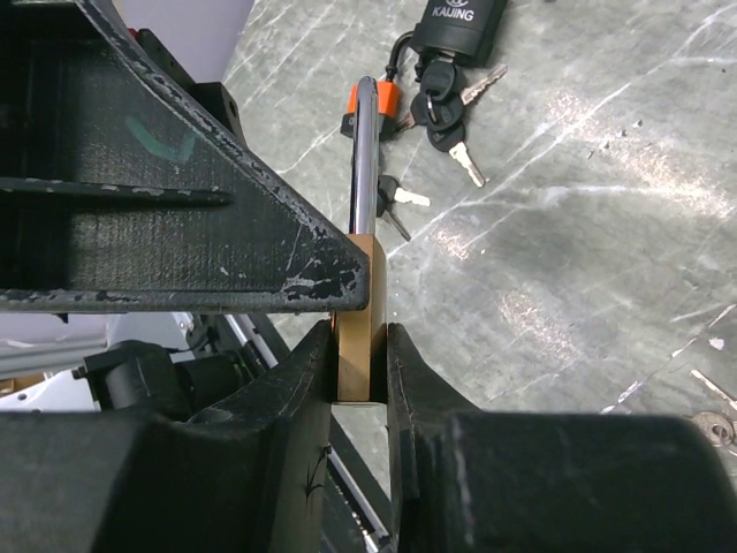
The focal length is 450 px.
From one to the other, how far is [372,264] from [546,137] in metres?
0.22

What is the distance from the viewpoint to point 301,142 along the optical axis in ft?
1.42

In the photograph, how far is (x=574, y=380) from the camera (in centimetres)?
28.0

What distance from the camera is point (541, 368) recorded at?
11.51 inches

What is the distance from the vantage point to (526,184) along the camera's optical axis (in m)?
0.30

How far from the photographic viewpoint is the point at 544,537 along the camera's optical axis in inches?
1.13

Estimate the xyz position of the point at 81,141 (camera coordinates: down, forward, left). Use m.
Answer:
(-0.030, 0.100, 0.066)

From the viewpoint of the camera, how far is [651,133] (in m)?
0.25

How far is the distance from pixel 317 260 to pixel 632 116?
24.2 cm

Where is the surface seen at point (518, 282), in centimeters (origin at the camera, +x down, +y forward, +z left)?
(0.6, 30.2, -9.5)

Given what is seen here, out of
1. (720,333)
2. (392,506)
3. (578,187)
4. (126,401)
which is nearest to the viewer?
(392,506)

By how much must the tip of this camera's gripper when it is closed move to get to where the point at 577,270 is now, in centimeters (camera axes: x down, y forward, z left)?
(-2.1, 13.0, -12.9)

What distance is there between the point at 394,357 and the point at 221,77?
1.764 feet

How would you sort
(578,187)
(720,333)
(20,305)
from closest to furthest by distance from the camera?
(20,305) < (720,333) < (578,187)

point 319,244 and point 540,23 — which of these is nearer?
point 319,244

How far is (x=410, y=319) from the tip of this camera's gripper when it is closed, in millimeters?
210

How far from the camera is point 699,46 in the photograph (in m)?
0.24

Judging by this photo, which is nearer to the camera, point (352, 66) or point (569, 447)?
point (569, 447)

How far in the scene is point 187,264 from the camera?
0.10 m

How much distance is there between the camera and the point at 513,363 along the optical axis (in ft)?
1.00

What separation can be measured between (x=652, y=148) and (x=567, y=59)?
0.258ft

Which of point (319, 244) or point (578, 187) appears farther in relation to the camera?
point (578, 187)

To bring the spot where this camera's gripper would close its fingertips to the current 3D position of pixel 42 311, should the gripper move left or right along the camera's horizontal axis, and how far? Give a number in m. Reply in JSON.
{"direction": "left", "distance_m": 0.061}

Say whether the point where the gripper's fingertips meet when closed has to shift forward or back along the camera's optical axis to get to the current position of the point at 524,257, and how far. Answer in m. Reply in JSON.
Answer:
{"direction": "forward", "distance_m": 0.150}

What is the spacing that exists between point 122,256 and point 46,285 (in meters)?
0.02

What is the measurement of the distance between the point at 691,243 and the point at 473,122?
158mm

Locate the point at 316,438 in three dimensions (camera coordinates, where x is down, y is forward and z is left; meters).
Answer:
(0.032, 0.089, 0.012)
